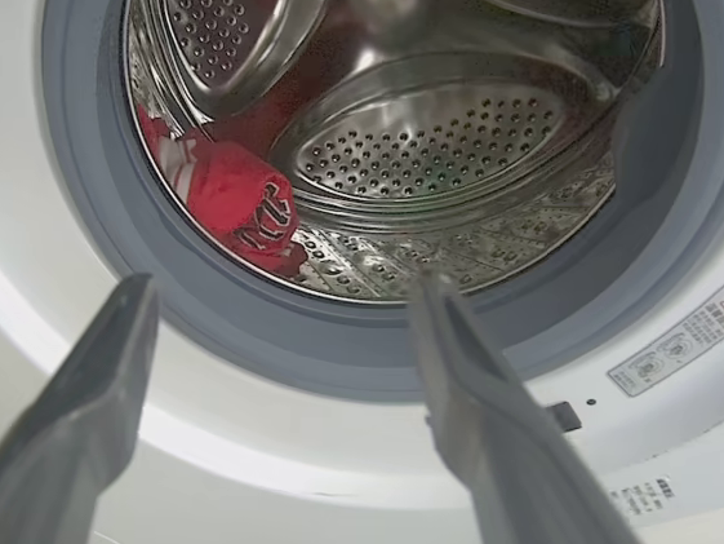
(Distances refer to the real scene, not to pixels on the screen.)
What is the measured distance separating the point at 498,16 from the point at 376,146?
18.5cm

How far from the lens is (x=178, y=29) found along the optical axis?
66.6cm

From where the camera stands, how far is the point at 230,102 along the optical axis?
2.296ft

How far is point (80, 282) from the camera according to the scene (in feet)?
1.216

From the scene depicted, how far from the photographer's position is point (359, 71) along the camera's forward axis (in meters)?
0.670

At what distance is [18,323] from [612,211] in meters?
0.358

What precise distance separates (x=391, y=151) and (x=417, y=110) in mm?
56

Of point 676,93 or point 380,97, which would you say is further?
point 380,97

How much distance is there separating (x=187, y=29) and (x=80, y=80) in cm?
40.2

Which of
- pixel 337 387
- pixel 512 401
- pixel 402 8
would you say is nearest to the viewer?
pixel 512 401

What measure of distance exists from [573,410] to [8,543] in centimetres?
37.1

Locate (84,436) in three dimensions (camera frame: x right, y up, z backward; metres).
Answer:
(-0.035, -0.021, -0.079)

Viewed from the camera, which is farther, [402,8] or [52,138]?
[402,8]

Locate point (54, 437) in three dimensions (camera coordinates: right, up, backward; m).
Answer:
(-0.038, -0.021, -0.076)

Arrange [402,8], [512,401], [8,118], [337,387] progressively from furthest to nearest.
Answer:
[402,8] > [337,387] > [8,118] > [512,401]

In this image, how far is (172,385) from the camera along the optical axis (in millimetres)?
410

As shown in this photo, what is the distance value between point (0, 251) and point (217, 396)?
161mm

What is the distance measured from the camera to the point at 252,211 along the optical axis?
0.498 m

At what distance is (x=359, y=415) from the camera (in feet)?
1.355

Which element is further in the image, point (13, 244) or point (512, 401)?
point (13, 244)

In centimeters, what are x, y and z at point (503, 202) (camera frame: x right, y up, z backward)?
(16.1, 8.0, -74.9)

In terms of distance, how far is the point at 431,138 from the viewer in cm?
71.7

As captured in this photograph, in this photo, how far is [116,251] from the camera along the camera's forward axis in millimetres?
351
